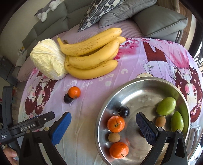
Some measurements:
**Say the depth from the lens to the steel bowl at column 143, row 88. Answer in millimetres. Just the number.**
170

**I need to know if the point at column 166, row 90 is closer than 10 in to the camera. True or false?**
True.

